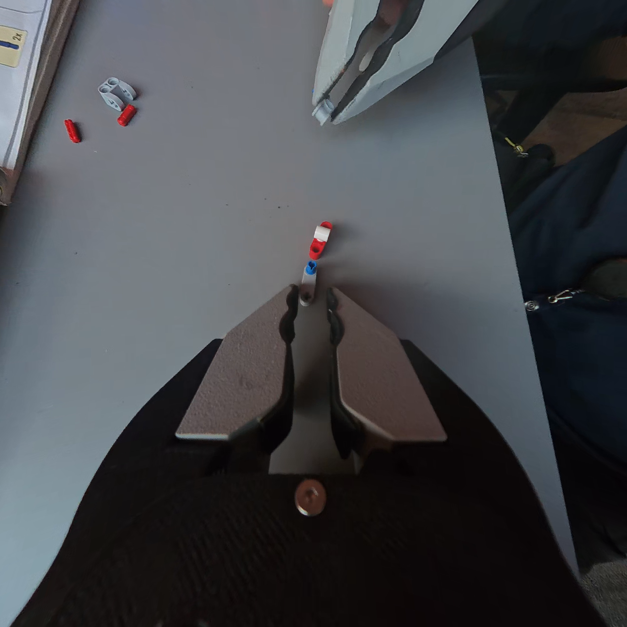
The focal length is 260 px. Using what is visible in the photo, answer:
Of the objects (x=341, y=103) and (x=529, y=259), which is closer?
(x=341, y=103)

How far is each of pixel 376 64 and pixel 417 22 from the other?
2.4cm

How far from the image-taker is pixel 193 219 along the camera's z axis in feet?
0.530

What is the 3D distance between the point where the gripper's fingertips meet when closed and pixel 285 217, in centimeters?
5.2

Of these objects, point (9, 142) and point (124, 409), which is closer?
point (124, 409)

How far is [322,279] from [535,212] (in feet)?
0.759

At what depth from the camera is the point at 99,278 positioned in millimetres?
147

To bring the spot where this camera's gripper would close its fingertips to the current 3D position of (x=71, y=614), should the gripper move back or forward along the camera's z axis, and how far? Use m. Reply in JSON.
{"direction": "back", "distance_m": 0.115}

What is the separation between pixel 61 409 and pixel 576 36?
20.24 inches

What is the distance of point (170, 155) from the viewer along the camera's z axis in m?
0.171

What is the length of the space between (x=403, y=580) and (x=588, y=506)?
0.351 meters

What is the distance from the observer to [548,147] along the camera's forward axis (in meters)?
0.331

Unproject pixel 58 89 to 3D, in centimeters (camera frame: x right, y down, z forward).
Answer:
(-16.9, -14.8, 17.4)

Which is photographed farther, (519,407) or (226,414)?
(519,407)

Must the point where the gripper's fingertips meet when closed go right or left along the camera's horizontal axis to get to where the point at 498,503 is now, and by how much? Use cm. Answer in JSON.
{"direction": "right", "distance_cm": 3.7}

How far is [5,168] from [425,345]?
0.266 meters

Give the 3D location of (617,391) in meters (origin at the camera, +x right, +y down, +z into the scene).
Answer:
(0.220, 0.056, 0.191)

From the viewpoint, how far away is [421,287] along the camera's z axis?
0.544 ft

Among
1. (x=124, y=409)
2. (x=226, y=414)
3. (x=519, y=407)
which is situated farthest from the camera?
(x=519, y=407)

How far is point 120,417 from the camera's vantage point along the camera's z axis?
13.1 centimetres

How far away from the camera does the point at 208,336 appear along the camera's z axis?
5.71 inches

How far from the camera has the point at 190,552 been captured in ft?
0.141

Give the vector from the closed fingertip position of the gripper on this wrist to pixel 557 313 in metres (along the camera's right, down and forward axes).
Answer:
(0.198, 0.015, 0.060)

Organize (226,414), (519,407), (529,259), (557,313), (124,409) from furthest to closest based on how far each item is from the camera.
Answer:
(529,259), (557,313), (519,407), (124,409), (226,414)

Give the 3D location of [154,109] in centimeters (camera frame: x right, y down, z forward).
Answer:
(-10.8, -13.8, 17.8)

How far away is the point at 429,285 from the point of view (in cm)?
16.7

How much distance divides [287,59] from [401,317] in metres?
0.214
